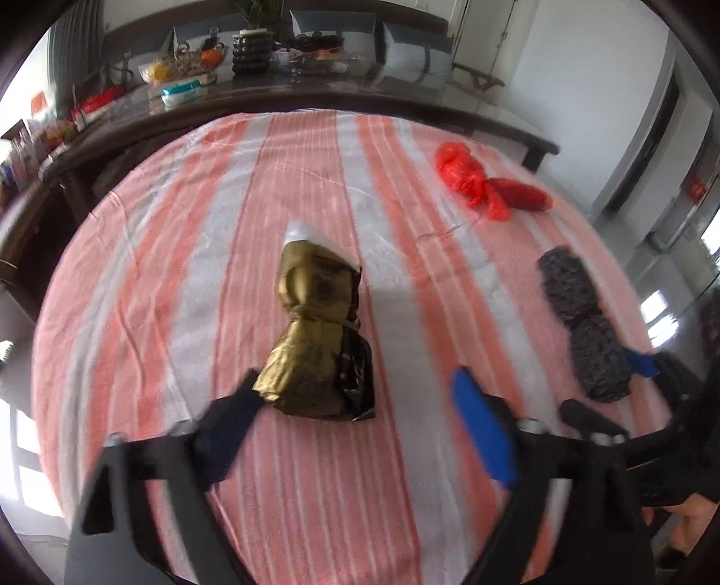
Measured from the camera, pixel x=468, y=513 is 0.096 metres away.
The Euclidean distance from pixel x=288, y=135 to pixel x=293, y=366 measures 0.296 metres.
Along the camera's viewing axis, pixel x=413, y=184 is 0.253 metres out.
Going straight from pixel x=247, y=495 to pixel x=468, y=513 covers 0.102 metres.
